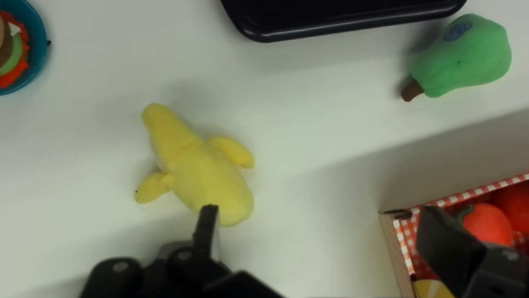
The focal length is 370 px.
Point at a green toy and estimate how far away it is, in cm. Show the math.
Pixel: (466, 60)
Edge pixels: (444, 30), (460, 87)
Size in the image = √((460 − 444)² + (87 − 30)²) = 59 px
Actual size ≈ 5.5 cm
Depth = focal length × actual size / size in the image = 370 × 5.5 / 59 = 34.5 cm
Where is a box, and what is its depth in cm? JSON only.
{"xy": [399, 220], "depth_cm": 29.0}
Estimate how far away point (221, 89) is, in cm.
36.9
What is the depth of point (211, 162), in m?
0.319
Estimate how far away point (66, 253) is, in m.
0.363
